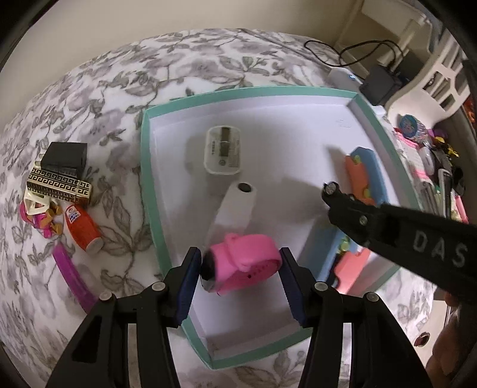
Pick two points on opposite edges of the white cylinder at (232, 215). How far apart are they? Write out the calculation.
Real size ≈ 1.9 cm
Edges: (218, 209), (249, 222)
Apparent size = √((249 - 218)² + (222 - 209)²) = 34 px
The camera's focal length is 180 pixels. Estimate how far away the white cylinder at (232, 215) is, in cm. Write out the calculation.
Depth = focal length × real size / apparent size = 180 × 1.9 / 34 = 10.1 cm
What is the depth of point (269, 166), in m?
0.17
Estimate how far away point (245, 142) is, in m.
0.17
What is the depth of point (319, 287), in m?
0.07
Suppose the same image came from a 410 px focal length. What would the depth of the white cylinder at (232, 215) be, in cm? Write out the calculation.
Depth = focal length × real size / apparent size = 410 × 1.9 / 34 = 22.9 cm
